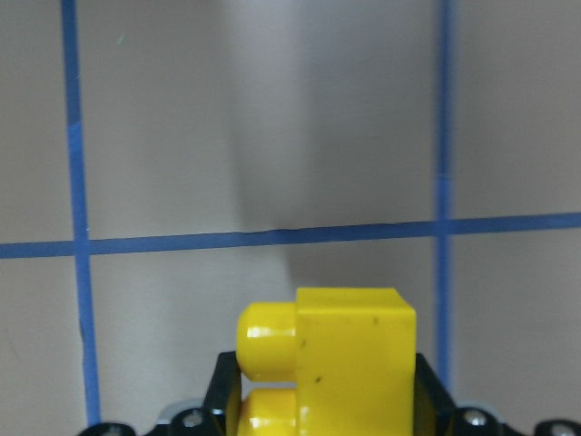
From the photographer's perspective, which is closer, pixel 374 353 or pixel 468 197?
pixel 374 353

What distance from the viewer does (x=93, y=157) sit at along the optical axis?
277 millimetres

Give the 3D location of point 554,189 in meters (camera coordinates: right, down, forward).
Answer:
(0.169, -0.020, 0.271)

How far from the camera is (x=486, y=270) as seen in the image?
0.276 metres

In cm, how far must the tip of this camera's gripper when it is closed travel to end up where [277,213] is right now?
13.3

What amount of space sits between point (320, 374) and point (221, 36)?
22.4cm

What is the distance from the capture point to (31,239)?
0.281 meters

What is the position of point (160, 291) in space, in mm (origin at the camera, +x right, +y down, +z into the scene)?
(-89, 48, 281)

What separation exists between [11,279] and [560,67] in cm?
38.5

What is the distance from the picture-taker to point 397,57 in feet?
0.880

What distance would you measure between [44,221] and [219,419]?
0.743 ft

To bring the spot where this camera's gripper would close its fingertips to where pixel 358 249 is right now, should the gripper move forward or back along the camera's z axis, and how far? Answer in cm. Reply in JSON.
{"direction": "forward", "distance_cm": 11.6}

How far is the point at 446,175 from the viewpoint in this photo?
0.272 m

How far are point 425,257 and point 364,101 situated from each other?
109mm

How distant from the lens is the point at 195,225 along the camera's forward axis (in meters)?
0.278

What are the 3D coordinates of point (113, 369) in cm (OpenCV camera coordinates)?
(-12.1, 10.1, 28.5)

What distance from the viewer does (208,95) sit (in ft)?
0.895

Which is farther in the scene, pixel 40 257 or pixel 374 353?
pixel 40 257

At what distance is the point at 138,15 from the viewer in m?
0.271

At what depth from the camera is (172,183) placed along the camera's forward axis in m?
0.277

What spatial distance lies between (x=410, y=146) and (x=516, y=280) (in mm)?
112

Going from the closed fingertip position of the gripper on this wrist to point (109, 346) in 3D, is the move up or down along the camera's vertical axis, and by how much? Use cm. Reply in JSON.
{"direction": "down", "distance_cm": 2.8}

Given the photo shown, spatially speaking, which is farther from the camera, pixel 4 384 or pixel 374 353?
pixel 4 384

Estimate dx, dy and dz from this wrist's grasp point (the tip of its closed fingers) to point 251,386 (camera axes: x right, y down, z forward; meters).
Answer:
(-0.036, 0.036, 0.076)

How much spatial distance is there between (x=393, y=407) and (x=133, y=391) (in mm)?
216
